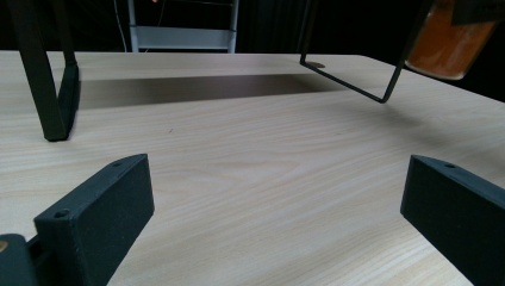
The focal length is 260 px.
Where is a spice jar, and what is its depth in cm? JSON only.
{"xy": [449, 44], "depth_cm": 31.6}
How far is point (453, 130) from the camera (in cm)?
39.1
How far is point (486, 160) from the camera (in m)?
0.321
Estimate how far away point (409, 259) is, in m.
0.177
